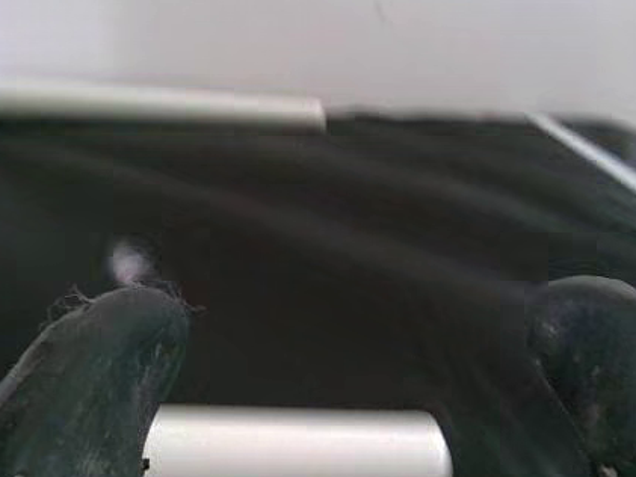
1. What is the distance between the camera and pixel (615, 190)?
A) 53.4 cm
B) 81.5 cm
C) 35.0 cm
A) 53.4 cm
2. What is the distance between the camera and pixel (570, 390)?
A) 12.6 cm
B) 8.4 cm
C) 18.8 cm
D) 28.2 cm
B) 8.4 cm
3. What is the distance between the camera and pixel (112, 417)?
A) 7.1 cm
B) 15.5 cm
A) 7.1 cm
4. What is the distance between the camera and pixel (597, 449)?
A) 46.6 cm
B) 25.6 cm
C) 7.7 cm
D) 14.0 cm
C) 7.7 cm
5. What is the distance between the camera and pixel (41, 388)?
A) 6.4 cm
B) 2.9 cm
A) 6.4 cm
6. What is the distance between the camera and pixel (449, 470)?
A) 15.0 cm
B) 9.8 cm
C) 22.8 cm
C) 22.8 cm
